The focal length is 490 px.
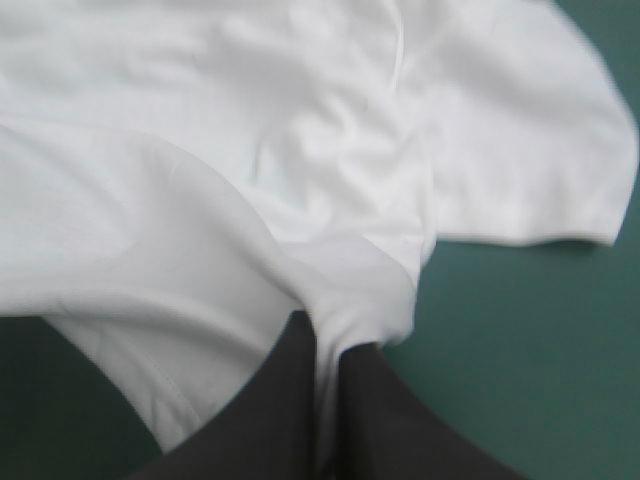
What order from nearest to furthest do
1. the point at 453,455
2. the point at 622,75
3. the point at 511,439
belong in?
the point at 453,455, the point at 511,439, the point at 622,75

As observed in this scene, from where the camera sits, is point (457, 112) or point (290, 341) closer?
point (290, 341)

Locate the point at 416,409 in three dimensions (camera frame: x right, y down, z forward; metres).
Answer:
(0.015, 0.030, 0.079)

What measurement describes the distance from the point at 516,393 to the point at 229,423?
0.222m

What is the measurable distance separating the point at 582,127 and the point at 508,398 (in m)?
0.156

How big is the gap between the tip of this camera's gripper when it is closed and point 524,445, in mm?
178

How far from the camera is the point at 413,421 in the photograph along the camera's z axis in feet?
0.244

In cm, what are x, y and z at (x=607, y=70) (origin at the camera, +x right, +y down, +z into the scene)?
(18.2, -9.2, 31.4)

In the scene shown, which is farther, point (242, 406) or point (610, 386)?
point (610, 386)

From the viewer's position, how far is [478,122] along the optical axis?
28.4 centimetres

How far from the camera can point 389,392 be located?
3.26 inches

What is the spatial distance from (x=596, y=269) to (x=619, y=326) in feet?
0.102

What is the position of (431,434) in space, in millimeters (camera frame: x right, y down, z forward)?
(16, 31, 71)

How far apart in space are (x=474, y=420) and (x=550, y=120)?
6.67 inches

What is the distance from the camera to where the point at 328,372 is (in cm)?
10.4

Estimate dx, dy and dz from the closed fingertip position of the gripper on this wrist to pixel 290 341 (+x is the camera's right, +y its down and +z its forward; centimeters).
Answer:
(-0.7, -0.7, -2.2)

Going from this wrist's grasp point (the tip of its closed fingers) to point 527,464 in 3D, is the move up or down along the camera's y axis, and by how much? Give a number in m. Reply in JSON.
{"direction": "down", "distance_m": 0.088}

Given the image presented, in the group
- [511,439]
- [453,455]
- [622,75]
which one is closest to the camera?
[453,455]

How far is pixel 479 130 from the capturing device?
11.17 inches

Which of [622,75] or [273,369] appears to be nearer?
[273,369]

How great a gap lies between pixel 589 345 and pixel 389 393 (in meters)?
0.221

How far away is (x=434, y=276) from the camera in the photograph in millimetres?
273

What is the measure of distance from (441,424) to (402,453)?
0.036 ft

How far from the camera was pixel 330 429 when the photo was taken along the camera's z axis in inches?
4.07

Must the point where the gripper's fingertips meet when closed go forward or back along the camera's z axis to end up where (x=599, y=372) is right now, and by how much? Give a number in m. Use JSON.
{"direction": "forward", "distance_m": 0.131}

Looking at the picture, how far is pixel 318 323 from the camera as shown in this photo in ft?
0.359

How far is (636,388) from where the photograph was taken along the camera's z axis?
24.9 centimetres
